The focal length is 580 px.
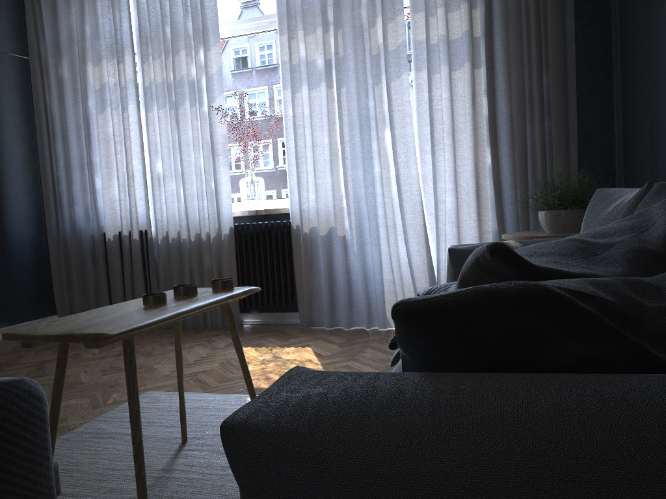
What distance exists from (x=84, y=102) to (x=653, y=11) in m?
3.73

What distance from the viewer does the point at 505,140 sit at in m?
3.47

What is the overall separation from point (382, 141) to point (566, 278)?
9.66 feet

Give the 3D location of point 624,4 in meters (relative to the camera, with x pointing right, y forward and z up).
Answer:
(1.56, 3.08, 1.36)

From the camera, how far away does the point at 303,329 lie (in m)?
3.94

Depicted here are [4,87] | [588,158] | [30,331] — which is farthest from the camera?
[4,87]

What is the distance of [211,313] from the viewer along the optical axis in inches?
163

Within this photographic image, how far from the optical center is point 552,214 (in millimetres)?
2653

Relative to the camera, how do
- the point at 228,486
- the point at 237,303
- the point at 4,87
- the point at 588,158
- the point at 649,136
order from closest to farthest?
1. the point at 228,486
2. the point at 649,136
3. the point at 588,158
4. the point at 237,303
5. the point at 4,87

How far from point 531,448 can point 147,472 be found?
1603mm

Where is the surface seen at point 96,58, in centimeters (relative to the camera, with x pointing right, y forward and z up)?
(-175, 426, 148)

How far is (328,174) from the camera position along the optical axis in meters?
3.83

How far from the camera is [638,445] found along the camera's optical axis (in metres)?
0.44

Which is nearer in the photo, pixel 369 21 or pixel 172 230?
pixel 369 21

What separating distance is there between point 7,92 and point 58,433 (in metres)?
3.33

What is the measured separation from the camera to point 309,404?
526mm

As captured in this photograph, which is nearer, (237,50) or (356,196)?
(356,196)

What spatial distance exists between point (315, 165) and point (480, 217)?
3.68 ft

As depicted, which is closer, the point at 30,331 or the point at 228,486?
the point at 30,331

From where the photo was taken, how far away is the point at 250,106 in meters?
4.37

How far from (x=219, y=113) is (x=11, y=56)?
1881 mm

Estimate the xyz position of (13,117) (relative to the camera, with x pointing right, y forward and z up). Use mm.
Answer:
(-2497, 4504, 1101)

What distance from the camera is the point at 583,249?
0.94m
